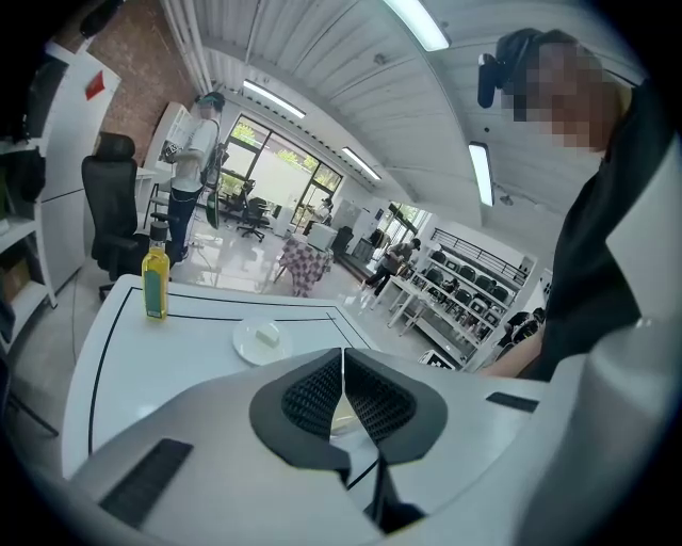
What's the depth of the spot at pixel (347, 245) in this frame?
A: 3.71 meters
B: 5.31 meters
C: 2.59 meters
B
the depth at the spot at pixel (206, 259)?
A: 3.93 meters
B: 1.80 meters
B
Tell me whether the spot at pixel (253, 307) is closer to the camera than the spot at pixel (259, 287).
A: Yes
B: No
A
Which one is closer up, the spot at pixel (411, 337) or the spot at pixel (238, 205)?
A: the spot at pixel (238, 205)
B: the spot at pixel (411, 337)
B
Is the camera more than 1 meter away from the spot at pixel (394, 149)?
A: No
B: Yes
B
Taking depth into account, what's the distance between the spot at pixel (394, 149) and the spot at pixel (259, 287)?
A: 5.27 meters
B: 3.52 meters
B
